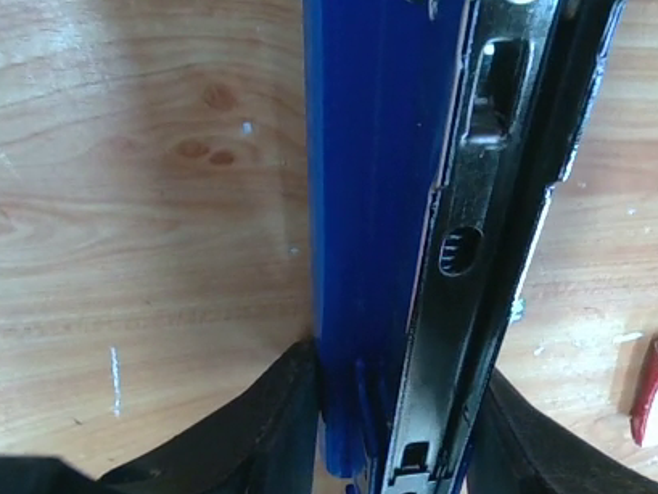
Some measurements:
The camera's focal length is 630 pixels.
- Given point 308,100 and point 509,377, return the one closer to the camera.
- Point 308,100
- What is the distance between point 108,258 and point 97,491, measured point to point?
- About 9.0cm
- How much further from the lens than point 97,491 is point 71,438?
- About 11.3cm
